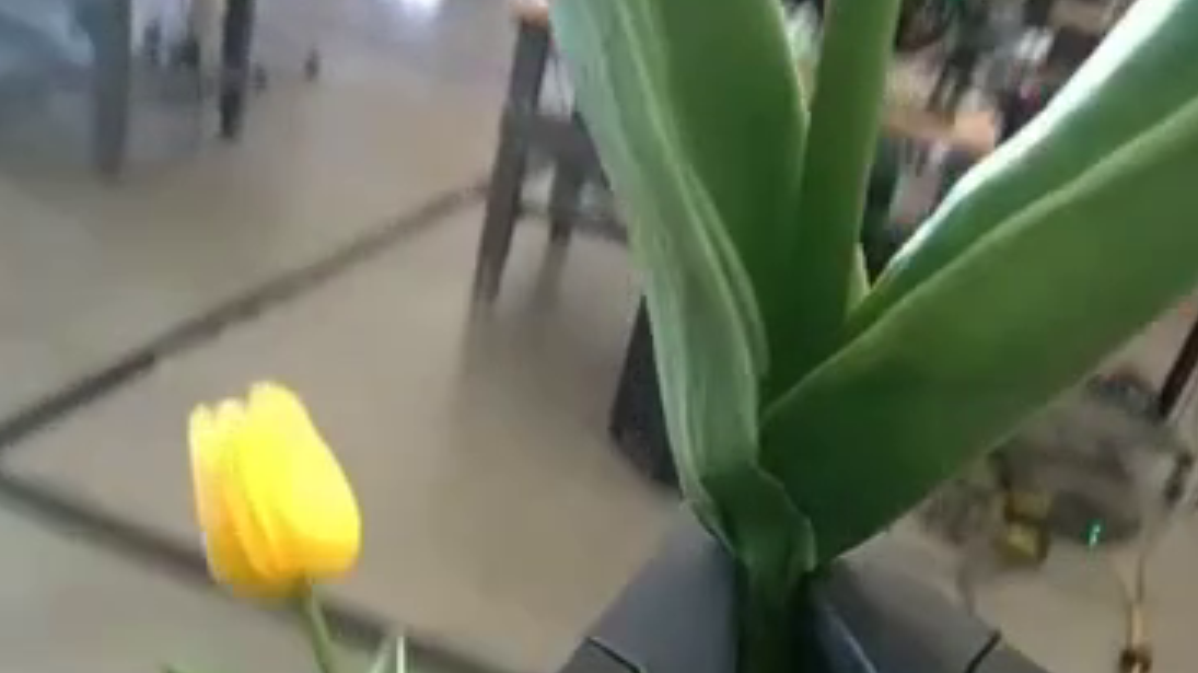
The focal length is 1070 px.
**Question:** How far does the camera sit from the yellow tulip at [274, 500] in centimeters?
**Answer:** 23.5

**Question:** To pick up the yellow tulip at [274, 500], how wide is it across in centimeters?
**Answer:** 3.2

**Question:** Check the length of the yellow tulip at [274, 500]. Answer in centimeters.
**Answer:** 4.8

